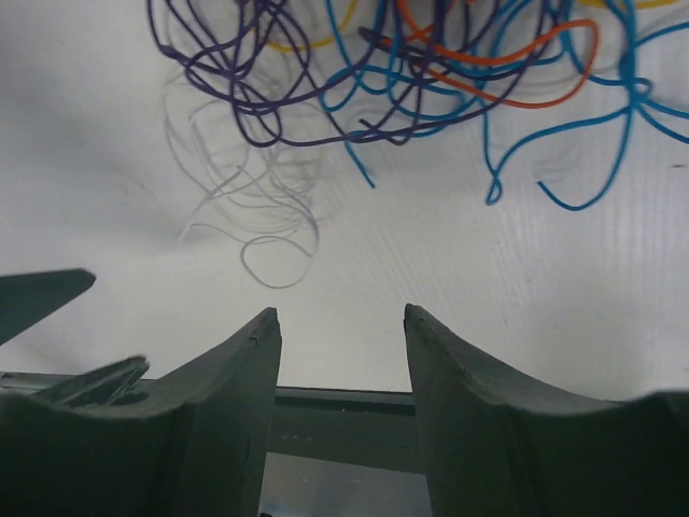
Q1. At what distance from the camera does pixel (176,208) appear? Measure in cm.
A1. 26.4 centimetres

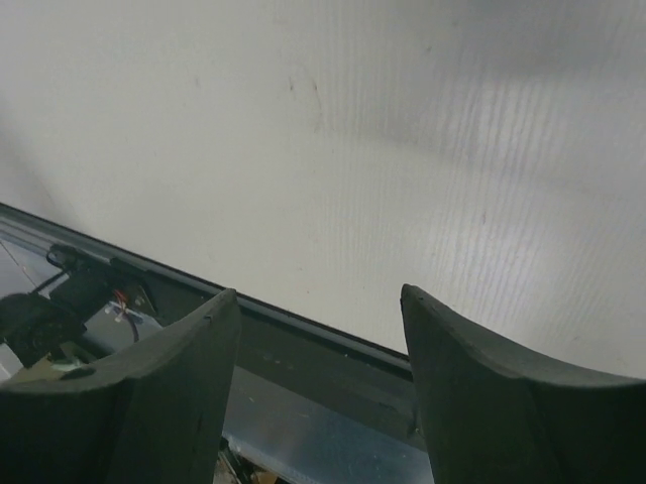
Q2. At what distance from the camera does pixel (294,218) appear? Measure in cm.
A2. 31.6 centimetres

